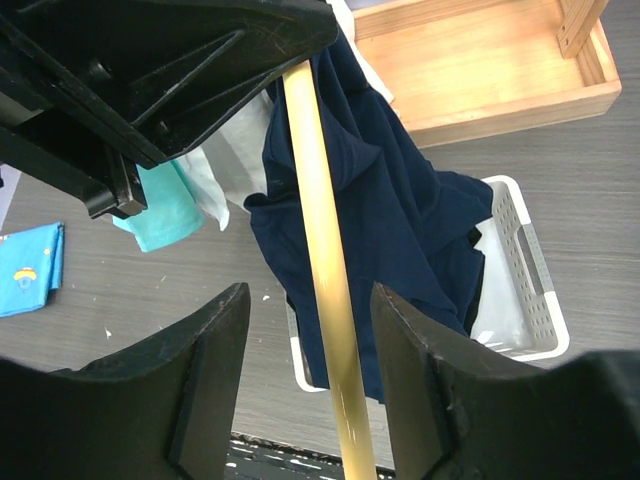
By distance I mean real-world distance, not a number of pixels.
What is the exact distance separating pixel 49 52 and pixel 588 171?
605mm

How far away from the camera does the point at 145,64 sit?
119mm

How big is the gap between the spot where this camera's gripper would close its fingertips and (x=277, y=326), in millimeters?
434

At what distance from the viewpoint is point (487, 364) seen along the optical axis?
0.070 metres

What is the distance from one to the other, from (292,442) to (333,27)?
0.512m

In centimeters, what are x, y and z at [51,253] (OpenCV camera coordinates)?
(-47.0, 1.6, 69.4)

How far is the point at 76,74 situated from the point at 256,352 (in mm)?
507

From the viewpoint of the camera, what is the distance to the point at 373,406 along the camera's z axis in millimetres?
506

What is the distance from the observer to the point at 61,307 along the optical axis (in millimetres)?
678

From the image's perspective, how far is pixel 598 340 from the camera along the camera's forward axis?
0.463 metres

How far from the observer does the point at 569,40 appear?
21.19 inches

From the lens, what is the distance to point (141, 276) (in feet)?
2.142

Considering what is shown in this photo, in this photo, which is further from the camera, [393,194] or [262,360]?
[262,360]

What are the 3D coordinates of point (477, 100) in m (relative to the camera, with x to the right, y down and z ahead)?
(0.242, -0.214, 0.579)

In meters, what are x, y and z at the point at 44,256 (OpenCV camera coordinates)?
(-0.483, 0.022, 0.695)

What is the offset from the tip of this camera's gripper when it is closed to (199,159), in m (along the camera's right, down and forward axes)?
(-0.086, -0.083, 0.152)

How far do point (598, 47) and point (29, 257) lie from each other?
952mm

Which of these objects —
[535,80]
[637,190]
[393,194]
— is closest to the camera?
[393,194]

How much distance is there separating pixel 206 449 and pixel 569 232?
1.792 ft

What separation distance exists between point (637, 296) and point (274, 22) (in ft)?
1.775

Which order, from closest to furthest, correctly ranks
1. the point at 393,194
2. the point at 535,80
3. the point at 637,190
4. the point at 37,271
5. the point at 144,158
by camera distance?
the point at 144,158 < the point at 393,194 < the point at 637,190 < the point at 535,80 < the point at 37,271

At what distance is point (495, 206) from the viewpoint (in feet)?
1.672

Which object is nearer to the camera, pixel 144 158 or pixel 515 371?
pixel 515 371

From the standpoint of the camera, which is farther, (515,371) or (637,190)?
(637,190)

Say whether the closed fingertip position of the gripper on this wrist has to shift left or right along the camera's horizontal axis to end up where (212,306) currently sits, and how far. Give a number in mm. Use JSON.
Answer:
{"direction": "left", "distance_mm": 28}

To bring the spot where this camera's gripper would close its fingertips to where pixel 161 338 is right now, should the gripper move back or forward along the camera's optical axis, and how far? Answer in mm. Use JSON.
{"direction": "back", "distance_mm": 58}

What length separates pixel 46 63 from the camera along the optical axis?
9.4cm
